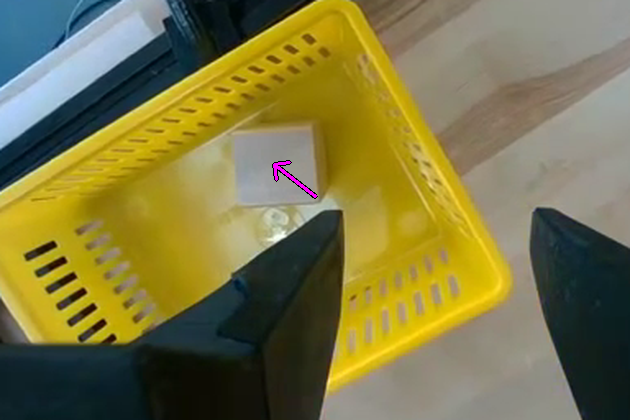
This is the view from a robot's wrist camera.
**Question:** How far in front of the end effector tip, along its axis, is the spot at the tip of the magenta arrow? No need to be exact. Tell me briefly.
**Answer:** 8 cm along the approach axis.

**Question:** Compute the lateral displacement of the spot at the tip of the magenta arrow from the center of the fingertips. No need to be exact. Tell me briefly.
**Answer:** 5 cm left or so.

